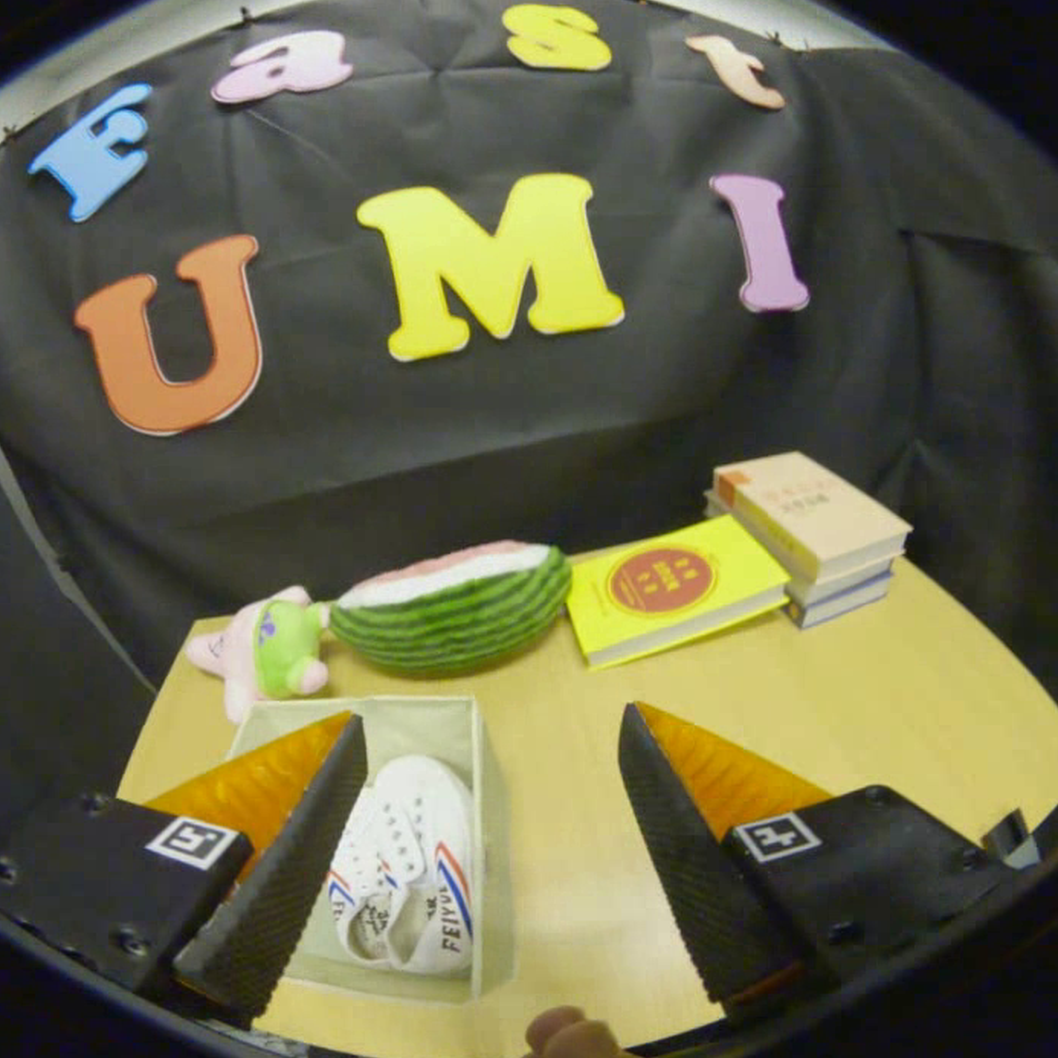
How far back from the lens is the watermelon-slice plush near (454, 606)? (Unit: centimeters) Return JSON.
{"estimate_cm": 50.6}
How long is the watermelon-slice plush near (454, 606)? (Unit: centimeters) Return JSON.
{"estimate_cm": 27.5}
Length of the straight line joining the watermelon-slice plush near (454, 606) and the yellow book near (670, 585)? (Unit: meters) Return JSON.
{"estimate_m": 0.269}
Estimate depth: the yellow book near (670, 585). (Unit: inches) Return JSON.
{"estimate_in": 22.6}
